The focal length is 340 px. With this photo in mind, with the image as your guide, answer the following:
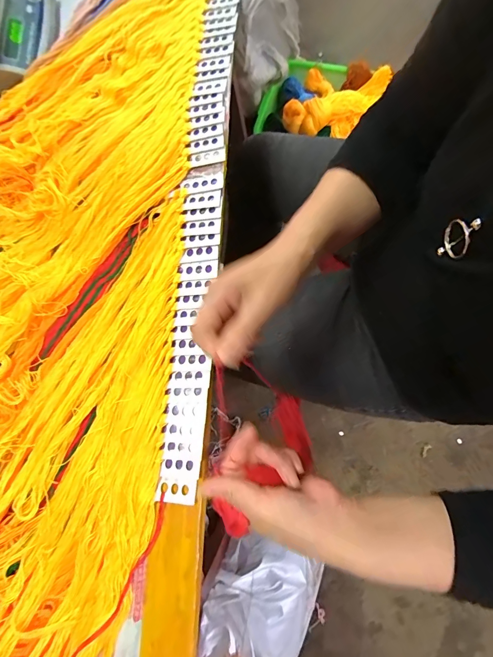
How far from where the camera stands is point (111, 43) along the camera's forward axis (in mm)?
517

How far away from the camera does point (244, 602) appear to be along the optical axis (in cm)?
61.5

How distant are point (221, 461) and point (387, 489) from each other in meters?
0.842

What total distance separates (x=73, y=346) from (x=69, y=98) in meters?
0.374

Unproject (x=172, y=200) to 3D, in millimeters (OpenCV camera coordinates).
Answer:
(-104, -179, 471)

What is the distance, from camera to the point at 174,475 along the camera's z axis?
40.7 cm

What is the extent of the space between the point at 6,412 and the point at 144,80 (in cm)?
50.6

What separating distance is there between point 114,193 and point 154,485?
0.390 meters

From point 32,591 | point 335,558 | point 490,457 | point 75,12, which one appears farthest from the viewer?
point 490,457

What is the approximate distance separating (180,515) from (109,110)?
0.577 metres

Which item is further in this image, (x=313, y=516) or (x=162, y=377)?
(x=162, y=377)

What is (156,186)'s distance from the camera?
18.66 inches

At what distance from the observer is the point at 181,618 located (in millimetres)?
378

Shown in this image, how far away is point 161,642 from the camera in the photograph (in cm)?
37.7

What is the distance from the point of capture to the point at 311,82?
3.692 feet

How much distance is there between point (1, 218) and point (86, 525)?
414mm

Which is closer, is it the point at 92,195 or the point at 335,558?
the point at 335,558

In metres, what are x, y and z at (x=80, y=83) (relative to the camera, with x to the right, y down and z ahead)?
(-0.250, -0.370, 0.507)

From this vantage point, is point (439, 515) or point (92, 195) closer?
point (439, 515)

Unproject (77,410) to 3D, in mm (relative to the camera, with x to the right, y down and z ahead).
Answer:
(-211, 103, 419)

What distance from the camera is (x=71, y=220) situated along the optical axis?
0.463 m

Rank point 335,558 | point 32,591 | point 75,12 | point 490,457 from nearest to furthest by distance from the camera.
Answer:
point 335,558 < point 32,591 < point 75,12 < point 490,457

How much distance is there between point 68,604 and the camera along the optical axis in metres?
0.395
